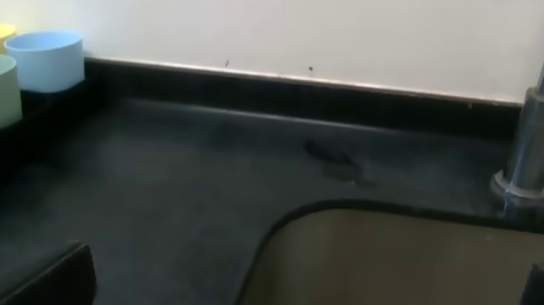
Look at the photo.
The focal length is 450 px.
Query: Give the 3D distance separating point x=31, y=10 and point x=418, y=54. (in cm) Return JSON.
Result: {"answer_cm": 47.3}
Query: Distance from point x=45, y=302 to point x=514, y=292 in cm? Return JSON.
Result: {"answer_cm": 41.8}
Query: Tell me the distance from the camera to point x=52, y=21. (in cm) Return JSON.
Result: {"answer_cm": 56.3}
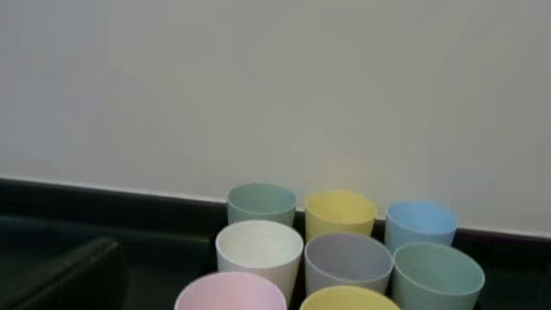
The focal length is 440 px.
Query: Give the 3D distance separating point x=61, y=94 and point x=529, y=279. (in cm) Return JSON.
Result: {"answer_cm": 60.2}
Query: Distance from point x=467, y=230 to point x=287, y=6 in cm? Return JSON.
Result: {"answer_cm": 33.5}
Query: Tell me the distance from the camera to point x=485, y=196. (in cm) Return JSON.
Result: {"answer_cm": 50.0}
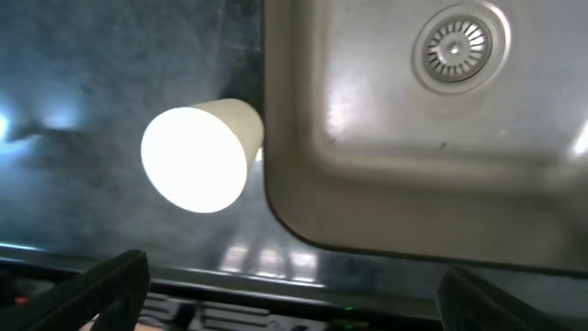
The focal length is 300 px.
Query: Give the 3D distance separating point x=253, y=283 and point x=412, y=237. (in cm) Return JSON.
Result: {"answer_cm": 19.6}
Query: Distance from point x=56, y=129 to point x=183, y=60 in cm? Return JSON.
Result: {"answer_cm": 16.7}
Query: Tell me the distance from the camera to point x=86, y=22. (in cm) Return JSON.
Result: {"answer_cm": 26.0}
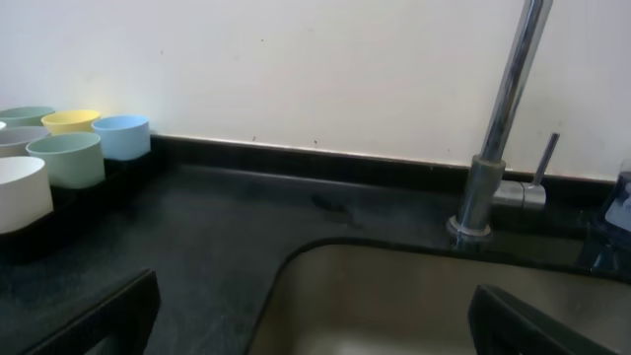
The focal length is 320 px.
Query: Give the 3D distance separating point x=29, y=61 and point x=559, y=195. (in cm) Return JSON.
Result: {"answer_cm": 88.2}
Query: Distance from point x=266, y=330 to point x=176, y=328 in cm? Return JSON.
Result: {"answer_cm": 7.6}
Query: Tell me the distance from the camera to point x=29, y=185. (in cm) Return JSON.
Result: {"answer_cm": 32.9}
